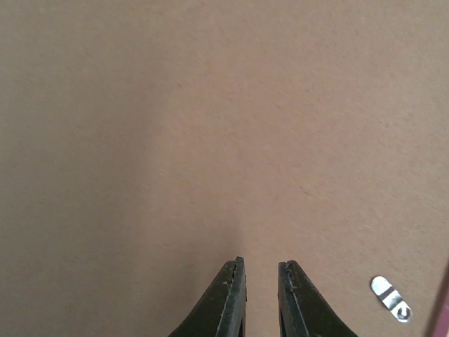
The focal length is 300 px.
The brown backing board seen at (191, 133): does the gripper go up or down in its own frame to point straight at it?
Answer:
up
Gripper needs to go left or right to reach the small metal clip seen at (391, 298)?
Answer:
right
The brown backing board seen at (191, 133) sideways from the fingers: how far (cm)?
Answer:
3.1 cm to the left
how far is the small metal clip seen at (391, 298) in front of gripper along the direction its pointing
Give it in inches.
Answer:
about 1.0 in
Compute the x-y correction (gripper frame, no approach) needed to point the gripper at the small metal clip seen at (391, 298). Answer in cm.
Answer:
5.8 cm to the right / 3.8 cm down
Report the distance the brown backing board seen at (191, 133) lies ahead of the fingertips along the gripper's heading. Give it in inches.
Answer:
about 2.3 in
